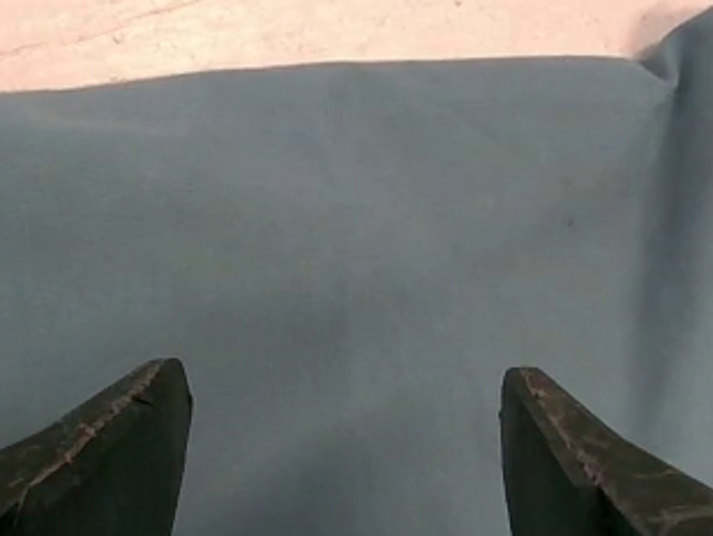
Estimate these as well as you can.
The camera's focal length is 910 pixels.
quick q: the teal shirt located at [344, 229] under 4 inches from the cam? No
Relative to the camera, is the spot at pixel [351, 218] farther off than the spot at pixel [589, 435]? Yes
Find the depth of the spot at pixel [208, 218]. About 8.3 inches
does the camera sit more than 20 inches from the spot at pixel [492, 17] No
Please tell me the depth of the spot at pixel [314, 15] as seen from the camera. About 8.9 inches
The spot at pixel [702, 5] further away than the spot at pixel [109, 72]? Yes
